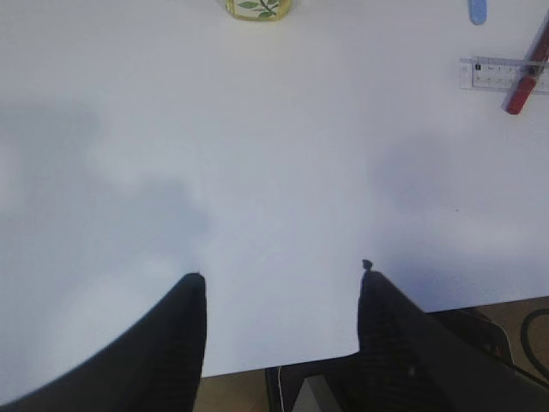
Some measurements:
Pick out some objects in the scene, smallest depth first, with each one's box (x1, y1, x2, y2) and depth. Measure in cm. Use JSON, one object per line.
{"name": "red pen", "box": [506, 20, 549, 115], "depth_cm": 38.5}
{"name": "clear plastic ruler", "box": [459, 57, 549, 94], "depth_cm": 39.5}

